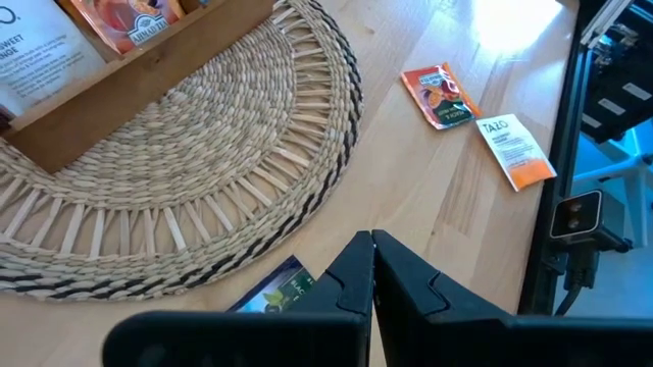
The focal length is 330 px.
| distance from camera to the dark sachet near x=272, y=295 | 238 millimetres |
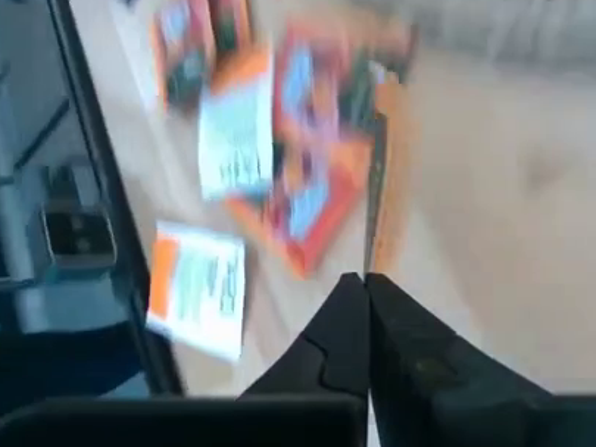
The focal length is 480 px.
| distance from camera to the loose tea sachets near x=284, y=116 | 258 millimetres |
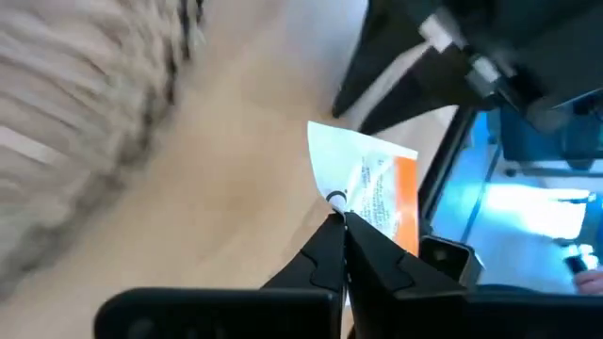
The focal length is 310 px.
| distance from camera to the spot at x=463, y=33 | 158 millimetres |
